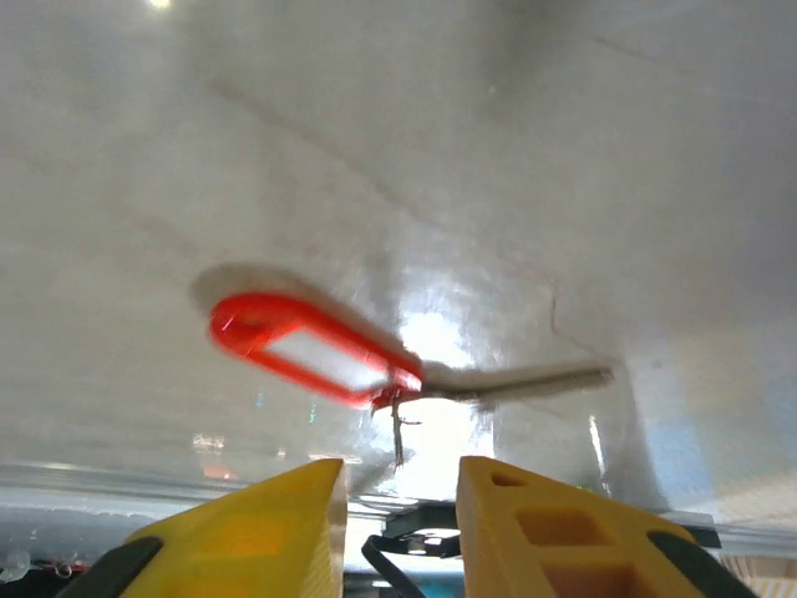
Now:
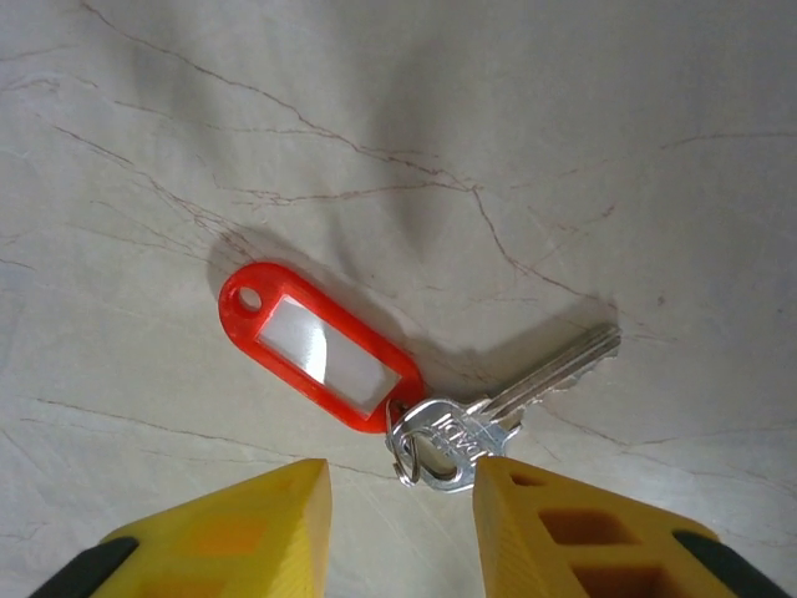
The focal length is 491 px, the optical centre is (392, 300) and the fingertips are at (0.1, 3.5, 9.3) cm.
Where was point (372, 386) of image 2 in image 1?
[372, 381]
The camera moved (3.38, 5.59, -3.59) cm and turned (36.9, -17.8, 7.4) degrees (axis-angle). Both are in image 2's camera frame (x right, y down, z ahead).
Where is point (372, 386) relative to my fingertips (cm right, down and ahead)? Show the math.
Same point in image 1: (372, 381)
Lens distortion: small
With the camera's turn undone = (372, 381) rotated by (-36.9, 17.8, -7.4) degrees = (605, 824)
Parallax in y = 824 - 386 = 438 px
Pixels from centre = 824 - 300 = 524 px
Depth = (focal length * move down - pixels from centre * move ahead) / parallax = (491 * 5.59 - 524 * (-3.59)) / 438 = (2744.69 - (-1881.16)) / 438 = 4625.85 / 438 = 10.6 cm
Right of the camera = (x - centre x) * depth / focal length = (372 - 392) * 10.6 / 491 = -0.4 cm
Down from the camera = (y - centre y) * depth / focal length = (386 - 300) * 10.6 / 491 = 1.9 cm
Offset = (right, down, depth) - fingertips = (-0.4, 1.9, 10.6) - (0.1, 3.5, 9.3) = (-0.5, -1.6, 1.3) cm
Would closing now pinch that exact spot? no
